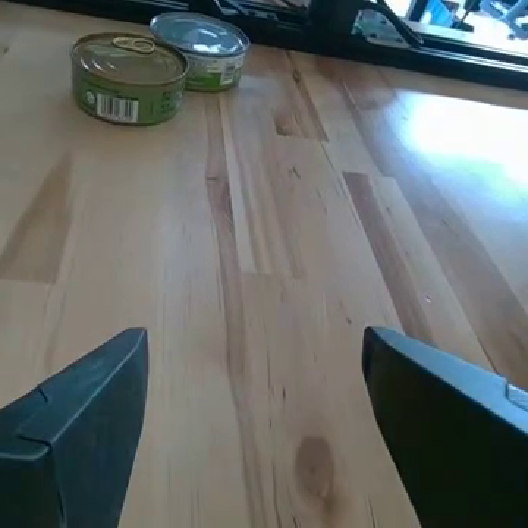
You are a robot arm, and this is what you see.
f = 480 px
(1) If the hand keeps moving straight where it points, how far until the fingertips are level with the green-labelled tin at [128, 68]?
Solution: 27.1 centimeters ahead.
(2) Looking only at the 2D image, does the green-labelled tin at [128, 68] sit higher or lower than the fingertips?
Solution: In the 2D image, the green-labelled tin at [128, 68] appears higher than the fingertips.
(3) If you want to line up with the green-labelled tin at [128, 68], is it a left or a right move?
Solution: left
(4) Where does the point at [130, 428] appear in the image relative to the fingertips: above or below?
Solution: In the image, the point at [130, 428] is below the fingertips.
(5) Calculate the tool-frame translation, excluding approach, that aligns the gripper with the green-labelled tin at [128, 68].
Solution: It's 7.5 centimeters to the left and 6.8 centimeters up.
